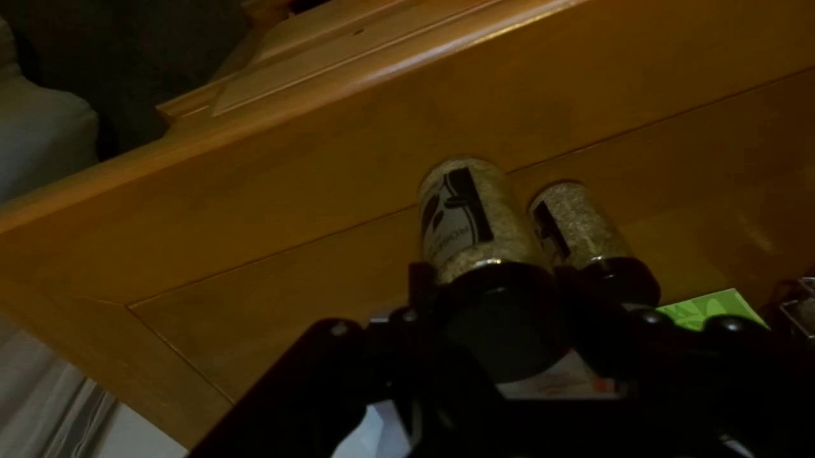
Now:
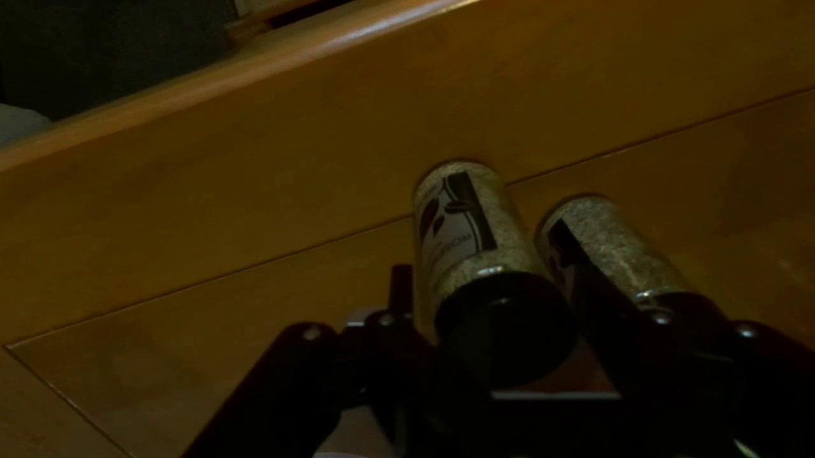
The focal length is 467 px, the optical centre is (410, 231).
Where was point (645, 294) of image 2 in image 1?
[599, 257]
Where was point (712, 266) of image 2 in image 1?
[668, 231]
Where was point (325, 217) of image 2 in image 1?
[364, 205]
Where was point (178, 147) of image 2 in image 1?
[257, 158]
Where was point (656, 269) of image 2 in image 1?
[609, 239]
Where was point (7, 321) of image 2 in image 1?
[129, 288]
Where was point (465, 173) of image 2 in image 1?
[466, 168]
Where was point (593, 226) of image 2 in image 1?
[566, 207]
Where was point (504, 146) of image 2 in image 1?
[499, 147]
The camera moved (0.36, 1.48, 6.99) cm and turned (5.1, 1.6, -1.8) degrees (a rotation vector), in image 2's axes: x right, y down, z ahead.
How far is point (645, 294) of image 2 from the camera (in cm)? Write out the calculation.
Same point in image 1: (599, 257)
Lens distortion: small
Corrected for the turn = (599, 257) rotated by (-5.1, -1.6, 1.8) degrees = (584, 304)
Disparity in x = 584 - 645 = -61 px
Pixels from centre = 584 - 410 = 174 px
Depth = (focal length * move right - pixels from centre * move ahead) / disparity = (467 * 0.36 - 174 * 6.99) / (-61) = (168.12 - 1216.26) / (-61) = -1048.14 / (-61) = 17.2 cm
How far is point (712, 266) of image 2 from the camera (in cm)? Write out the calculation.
Same point in image 1: (668, 231)
Lens distortion: small
Corrected for the turn = (668, 231) rotated by (-5.1, -1.6, 1.8) degrees = (652, 280)
Disparity in x = 652 - 712 = -60 px
Pixels from centre = 652 - 410 = 242 px
Depth = (focal length * move right - pixels from centre * move ahead) / disparity = (467 * 0.36 - 242 * 6.99) / (-60) = (168.12 - 1691.58) / (-60) = -1523.46 / (-60) = 25.4 cm
